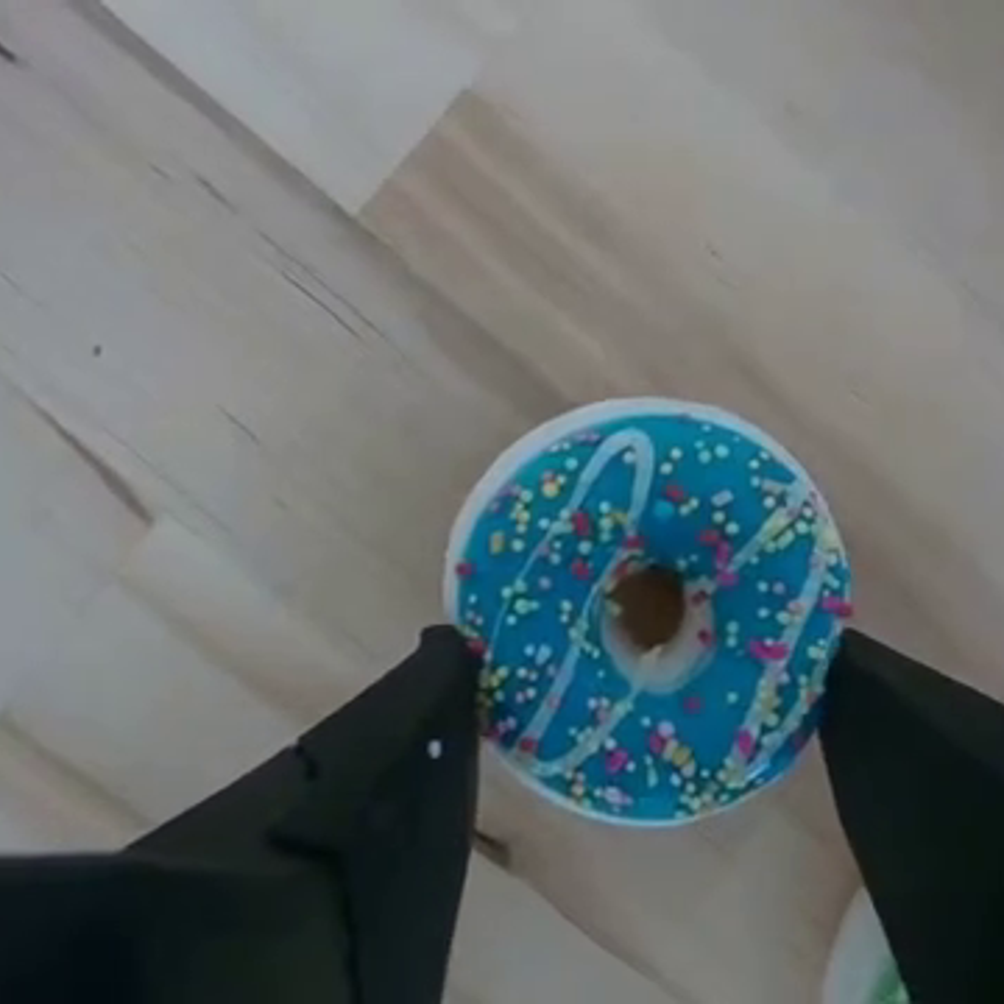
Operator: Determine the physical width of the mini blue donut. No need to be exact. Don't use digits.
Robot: Forty millimetres
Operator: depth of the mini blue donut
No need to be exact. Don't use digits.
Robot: Ninety-five millimetres
